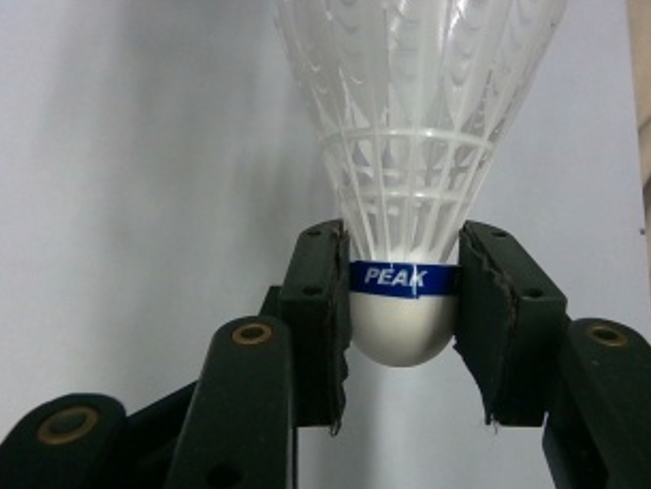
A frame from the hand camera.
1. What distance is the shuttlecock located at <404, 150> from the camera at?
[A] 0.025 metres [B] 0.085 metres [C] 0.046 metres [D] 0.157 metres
B
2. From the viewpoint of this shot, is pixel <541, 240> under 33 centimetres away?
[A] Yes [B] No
A
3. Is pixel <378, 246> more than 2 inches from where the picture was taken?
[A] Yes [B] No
A
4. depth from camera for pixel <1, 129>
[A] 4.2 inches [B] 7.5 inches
B
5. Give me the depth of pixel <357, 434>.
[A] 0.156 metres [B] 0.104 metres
A
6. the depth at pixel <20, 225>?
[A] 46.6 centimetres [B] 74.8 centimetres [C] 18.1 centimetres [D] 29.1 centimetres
C
